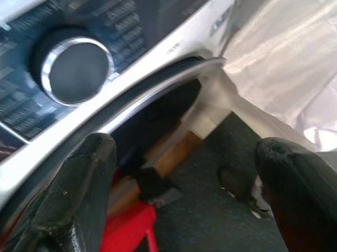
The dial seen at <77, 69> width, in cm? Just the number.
4.7
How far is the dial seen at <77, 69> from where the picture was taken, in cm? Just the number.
16.1
